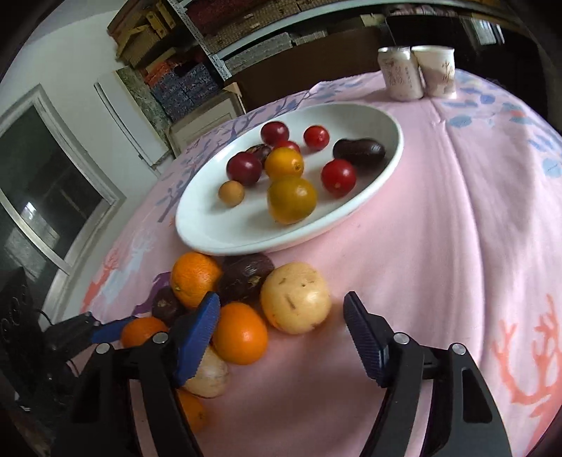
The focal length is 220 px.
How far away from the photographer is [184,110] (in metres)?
1.23

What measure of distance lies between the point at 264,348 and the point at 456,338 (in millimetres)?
108

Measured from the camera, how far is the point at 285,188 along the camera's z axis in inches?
5.92

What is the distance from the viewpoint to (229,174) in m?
0.23

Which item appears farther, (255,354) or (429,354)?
(255,354)

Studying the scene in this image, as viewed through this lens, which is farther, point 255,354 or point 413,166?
point 413,166

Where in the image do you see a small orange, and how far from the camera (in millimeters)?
[241, 338], 108 millimeters

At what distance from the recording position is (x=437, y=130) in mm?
175

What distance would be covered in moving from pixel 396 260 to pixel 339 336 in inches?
2.32

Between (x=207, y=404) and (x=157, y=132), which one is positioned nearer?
(x=207, y=404)

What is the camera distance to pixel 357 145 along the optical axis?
0.519 ft

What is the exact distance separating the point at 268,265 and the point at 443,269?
0.11 metres

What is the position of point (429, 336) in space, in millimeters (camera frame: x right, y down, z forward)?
(77, 50, 86)

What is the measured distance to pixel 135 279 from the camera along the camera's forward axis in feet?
0.87

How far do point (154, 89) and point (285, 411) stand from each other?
1817mm

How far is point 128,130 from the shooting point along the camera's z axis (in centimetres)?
103.8

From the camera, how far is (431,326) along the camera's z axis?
3.48 inches

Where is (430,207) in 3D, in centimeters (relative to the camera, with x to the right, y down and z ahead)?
(10.9, -2.4, 13.2)

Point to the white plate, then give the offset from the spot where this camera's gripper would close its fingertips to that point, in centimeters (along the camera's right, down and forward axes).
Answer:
[197,225], offset (-9.0, -5.1, 8.6)

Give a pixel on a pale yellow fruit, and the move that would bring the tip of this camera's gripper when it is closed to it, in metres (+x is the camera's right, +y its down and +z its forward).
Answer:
(295, 297), offset (0.006, -0.007, -0.022)
